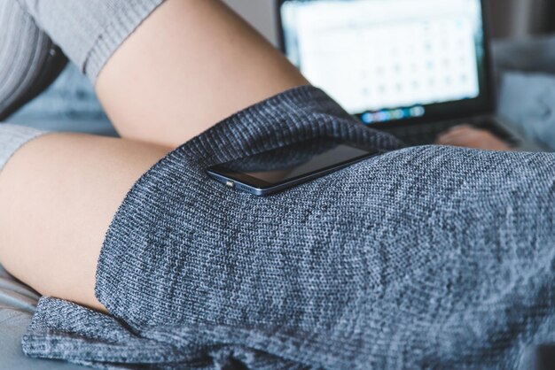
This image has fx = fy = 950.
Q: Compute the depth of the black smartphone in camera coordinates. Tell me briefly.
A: The depth of the black smartphone is 77.7 centimeters.
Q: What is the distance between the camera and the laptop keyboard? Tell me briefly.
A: The distance from the camera to the laptop keyboard is 133.8 centimeters.
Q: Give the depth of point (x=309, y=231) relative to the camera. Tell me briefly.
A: Point (x=309, y=231) is at a depth of 69.3 centimeters.
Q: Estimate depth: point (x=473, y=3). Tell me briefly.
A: From the viewpoint of this photo, point (x=473, y=3) is 132.2 centimeters away.
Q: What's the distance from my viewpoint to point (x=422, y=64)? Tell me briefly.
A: The z-distance from the camera to point (x=422, y=64) is 132.4 centimeters.
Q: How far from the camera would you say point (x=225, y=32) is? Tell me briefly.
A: Seen from the camera, point (x=225, y=32) lies at a depth of 83.2 centimeters.
